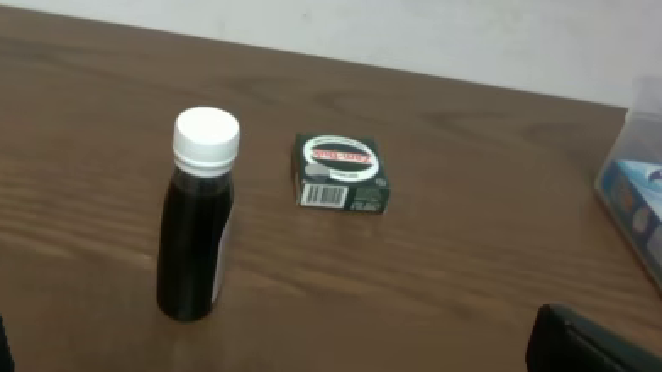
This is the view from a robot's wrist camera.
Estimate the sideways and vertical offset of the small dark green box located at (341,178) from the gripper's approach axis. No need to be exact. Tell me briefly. Go 6 cm right and 12 cm down.
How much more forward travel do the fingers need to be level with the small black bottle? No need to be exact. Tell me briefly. 15 cm or so.
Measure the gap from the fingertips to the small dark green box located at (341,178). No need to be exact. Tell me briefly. About 29 cm straight-line.
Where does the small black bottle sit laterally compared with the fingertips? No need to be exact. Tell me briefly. 3 cm left.
